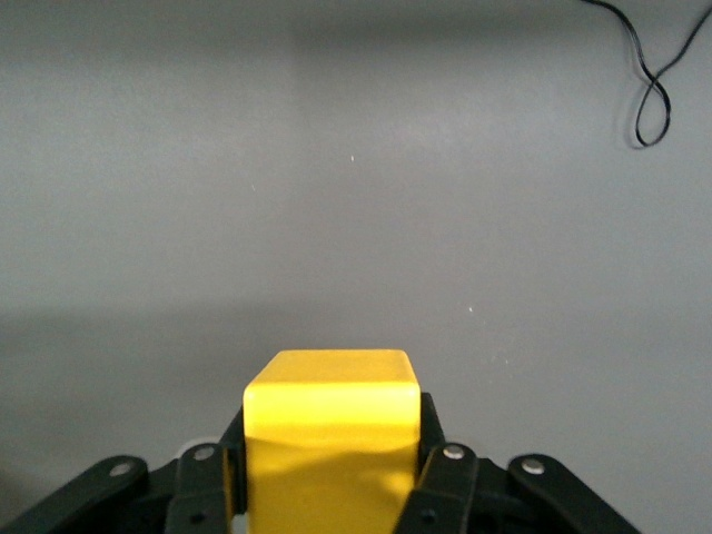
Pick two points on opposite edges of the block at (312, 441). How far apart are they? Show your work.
Real size: about 4.8 cm
Edges: (245, 441), (419, 441)
Size in pixels = 419 - 245 = 174 px
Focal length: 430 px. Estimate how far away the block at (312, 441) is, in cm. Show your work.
Distance from the camera = focal length * real size / size in pixels = 430 * 4.8 / 174 = 11.9 cm
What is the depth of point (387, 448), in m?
0.117
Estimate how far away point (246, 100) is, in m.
0.490
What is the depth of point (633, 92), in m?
0.484
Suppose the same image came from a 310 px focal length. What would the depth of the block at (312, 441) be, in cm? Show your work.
Distance from the camera = focal length * real size / size in pixels = 310 * 4.8 / 174 = 8.6 cm
